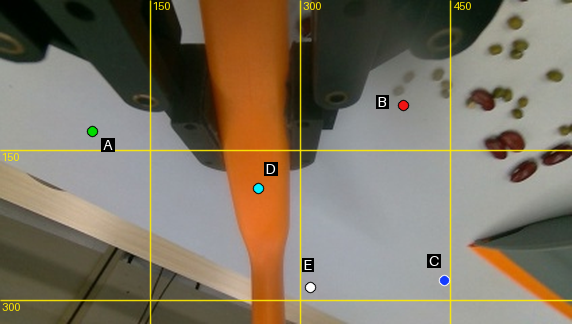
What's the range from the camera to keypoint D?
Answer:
0.091 m or so.
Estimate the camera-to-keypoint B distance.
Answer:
About 0.153 m from the camera.
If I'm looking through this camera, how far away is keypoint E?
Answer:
It's about 0.296 m away.
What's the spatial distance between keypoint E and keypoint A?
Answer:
I get 0.237 m.
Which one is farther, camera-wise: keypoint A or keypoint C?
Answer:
Keypoint C is deeper.
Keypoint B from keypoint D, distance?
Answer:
Approximately 0.101 m.
